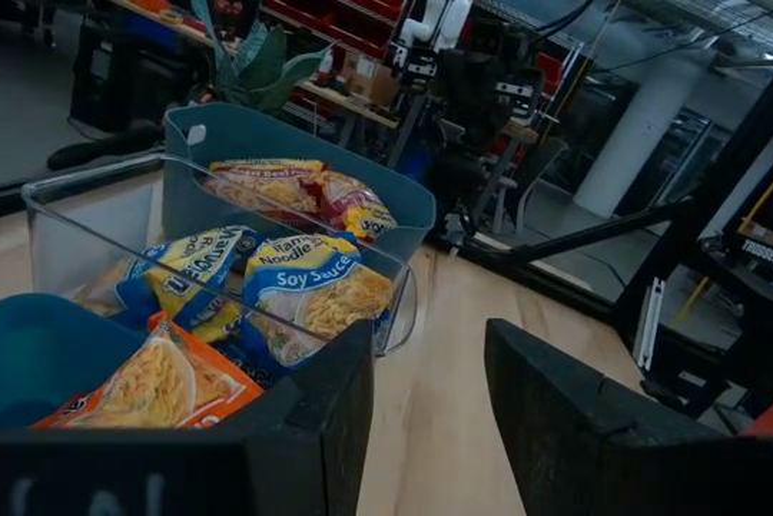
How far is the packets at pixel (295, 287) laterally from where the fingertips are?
8 centimeters to the left.
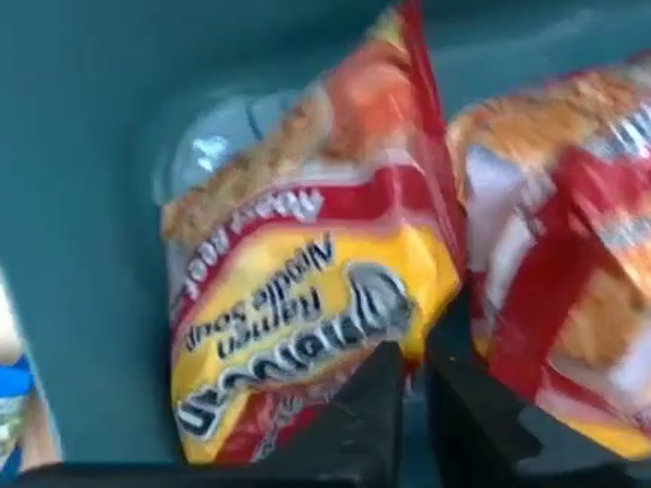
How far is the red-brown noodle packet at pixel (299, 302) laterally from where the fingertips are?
3 centimeters to the left.
